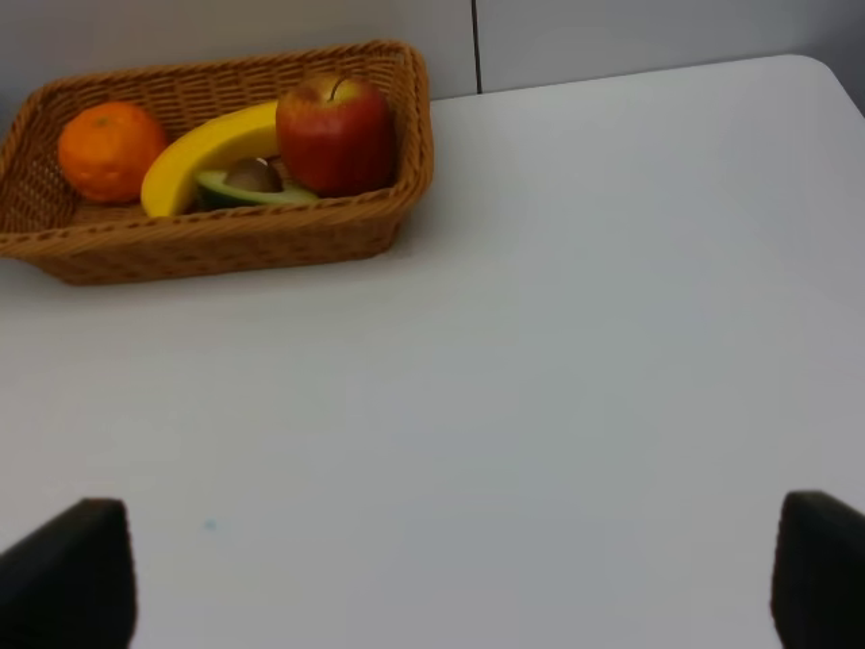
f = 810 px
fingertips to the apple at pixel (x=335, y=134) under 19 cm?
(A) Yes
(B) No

(B)

